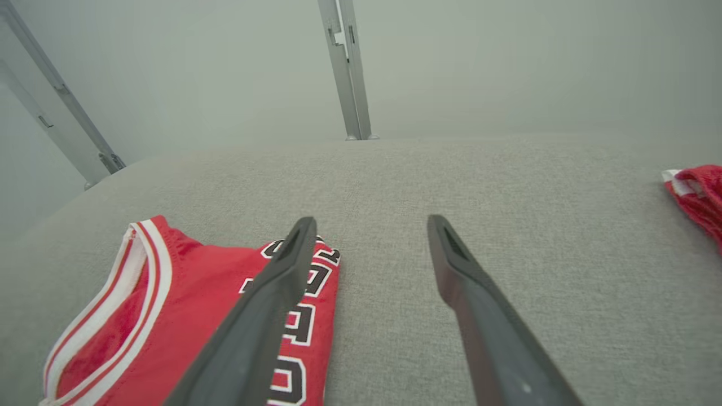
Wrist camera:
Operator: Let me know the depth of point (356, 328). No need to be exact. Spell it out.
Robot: two hundred three millimetres
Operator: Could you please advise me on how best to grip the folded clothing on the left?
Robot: Pinch a fold of fabric gently
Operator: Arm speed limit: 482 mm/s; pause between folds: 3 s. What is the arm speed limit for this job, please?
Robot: 482 mm/s
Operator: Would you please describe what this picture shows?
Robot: A gripper's two dark fingers reach over a grey surface with a red and white garment bearing lettering on the left and another piece of red fabric at the right edge.
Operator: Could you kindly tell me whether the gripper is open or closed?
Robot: The gripper is open.
